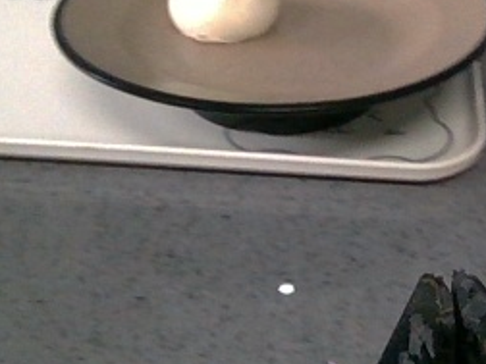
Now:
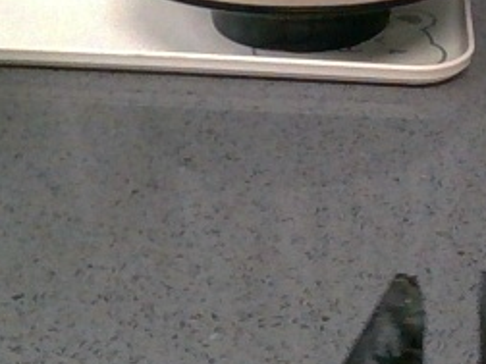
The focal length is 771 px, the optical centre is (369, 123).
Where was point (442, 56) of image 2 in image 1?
[447, 141]
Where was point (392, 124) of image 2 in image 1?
[389, 241]
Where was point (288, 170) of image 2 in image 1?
[262, 317]
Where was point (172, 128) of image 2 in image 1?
[124, 249]
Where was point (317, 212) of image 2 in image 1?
out of view
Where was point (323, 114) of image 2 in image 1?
[306, 227]
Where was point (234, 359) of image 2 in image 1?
out of view
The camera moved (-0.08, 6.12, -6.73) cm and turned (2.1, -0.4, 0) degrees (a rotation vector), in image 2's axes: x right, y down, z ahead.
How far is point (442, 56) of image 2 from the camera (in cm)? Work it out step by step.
Match in image 1: (447, 141)
Lens distortion: small
With the camera's turn undone = (447, 141) rotated by (-2.1, 0.4, 0) degrees = (453, 169)
Shift in y = 169 - 56 = 113 px
Pixels from centre = 169 - 123 = 46 px
Depth = (focal length · move down - pixels from centre · move ahead) / shift = (771 · 6.12 - 46 · (-6.73)) / 113 = (4718.52 - (-309.58)) / 113 = 5028.1 / 113 = 44.5 cm
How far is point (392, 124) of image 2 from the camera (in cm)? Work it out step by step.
Match in image 1: (389, 241)
Lens distortion: small
With the camera's turn undone = (389, 241) rotated by (-2.1, 0.4, 0) degrees = (395, 270)
Shift in y = 270 - 124 = 146 px
Pixels from centre = 270 - 123 = 147 px
Depth = (focal length · move down - pixels from centre · move ahead) / shift = (771 · 6.12 - 147 · (-6.73)) / 146 = (4718.52 - (-989.31)) / 146 = 5707.83 / 146 = 39.1 cm
